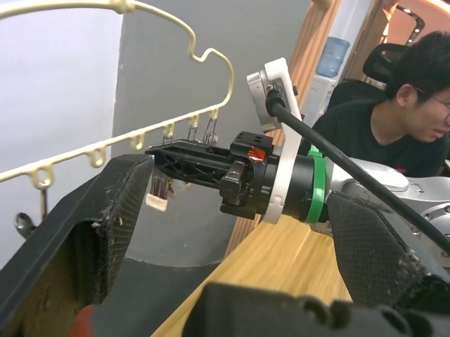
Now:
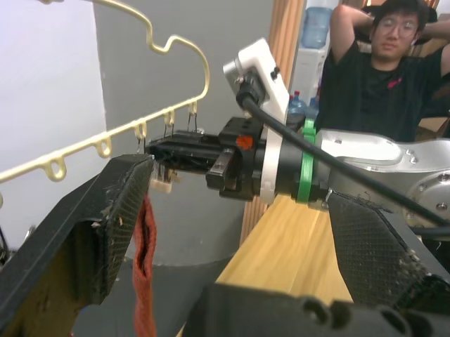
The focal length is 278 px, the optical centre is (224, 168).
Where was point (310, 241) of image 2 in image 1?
[295, 262]
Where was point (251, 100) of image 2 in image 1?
moved
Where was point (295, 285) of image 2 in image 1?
hidden
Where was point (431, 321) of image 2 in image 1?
on the gripper
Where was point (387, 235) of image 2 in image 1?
on the gripper
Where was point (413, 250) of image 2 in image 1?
on the gripper
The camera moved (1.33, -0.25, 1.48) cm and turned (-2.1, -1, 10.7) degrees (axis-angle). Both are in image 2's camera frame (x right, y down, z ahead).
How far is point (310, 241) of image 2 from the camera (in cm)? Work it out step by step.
Match in image 1: (295, 262)
Lens distortion: small
Corrected for the turn = (295, 262) rotated by (2.1, 1, -10.7) degrees = (315, 236)
Disparity in x = 315 - 310 = 5 px, too small to triangulate
Depth: about 47.2 cm
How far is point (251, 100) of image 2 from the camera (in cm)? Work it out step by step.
Match in image 1: it moved, so can't triangulate
Depth: about 15.5 cm
